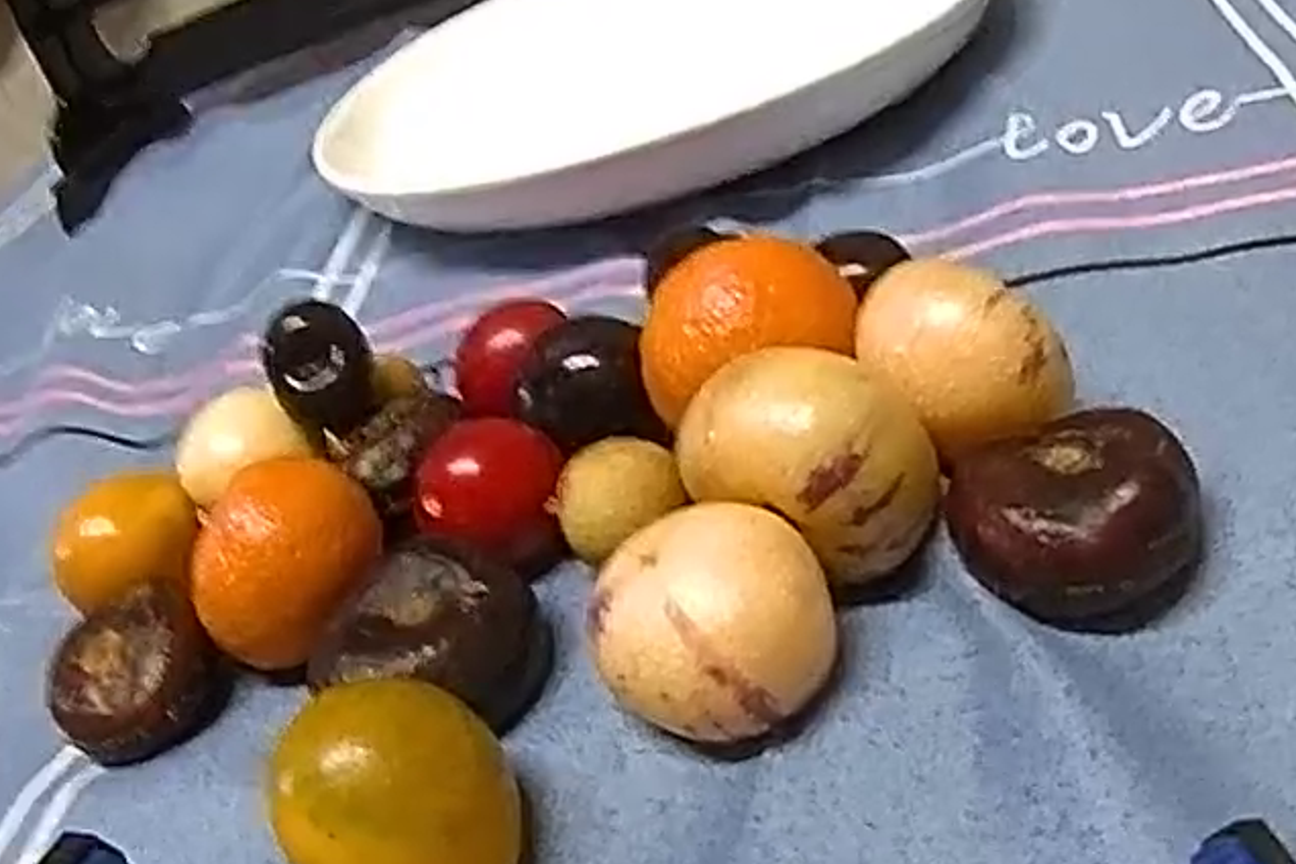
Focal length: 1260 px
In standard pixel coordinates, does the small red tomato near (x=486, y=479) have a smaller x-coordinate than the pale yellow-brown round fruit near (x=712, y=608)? yes
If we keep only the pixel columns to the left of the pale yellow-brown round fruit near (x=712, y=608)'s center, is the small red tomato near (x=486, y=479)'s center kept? yes
